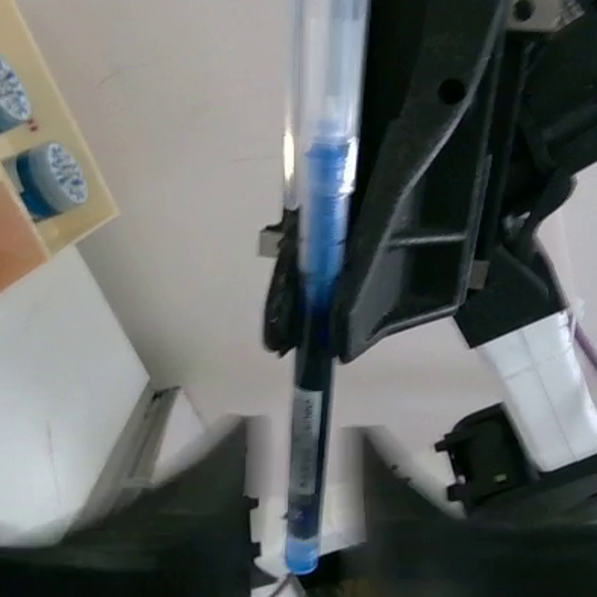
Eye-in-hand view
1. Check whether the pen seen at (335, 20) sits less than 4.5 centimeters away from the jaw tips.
No.
